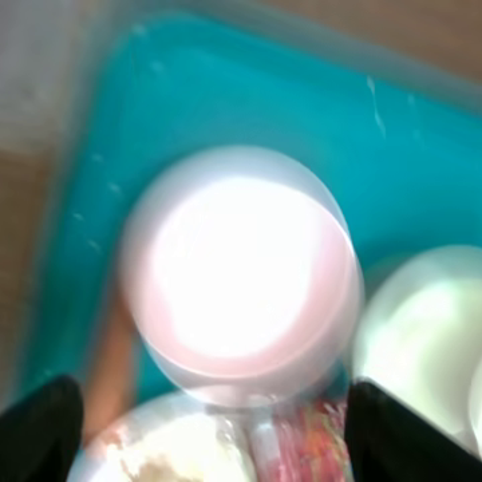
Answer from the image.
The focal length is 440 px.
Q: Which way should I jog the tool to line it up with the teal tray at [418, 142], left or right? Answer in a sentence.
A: Measured against the claw, the teal tray at [418, 142] lies right.
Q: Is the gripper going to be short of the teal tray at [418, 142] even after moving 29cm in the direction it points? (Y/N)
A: N
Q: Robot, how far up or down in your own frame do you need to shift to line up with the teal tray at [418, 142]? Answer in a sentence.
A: For the arm to point straight at the teal tray at [418, 142], its up/down shift in the gripper's own frame is 0.7cm up.
